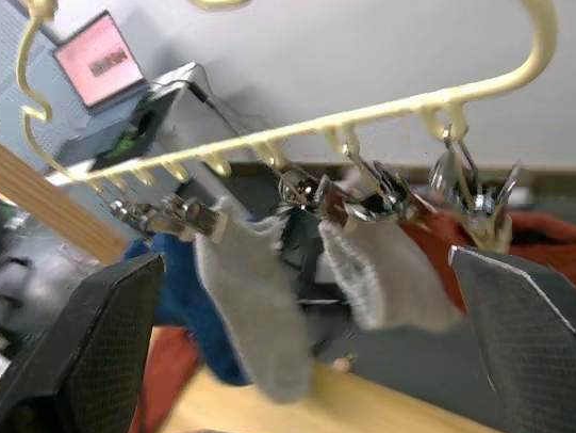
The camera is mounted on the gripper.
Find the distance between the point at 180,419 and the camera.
43.4 centimetres

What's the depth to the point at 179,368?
45.6 centimetres

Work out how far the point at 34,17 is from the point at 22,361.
15.5 centimetres

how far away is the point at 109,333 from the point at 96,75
142.0 centimetres

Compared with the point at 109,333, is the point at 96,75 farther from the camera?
Yes

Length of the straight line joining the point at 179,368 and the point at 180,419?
5.2 centimetres

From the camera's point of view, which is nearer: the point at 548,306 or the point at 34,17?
The point at 548,306

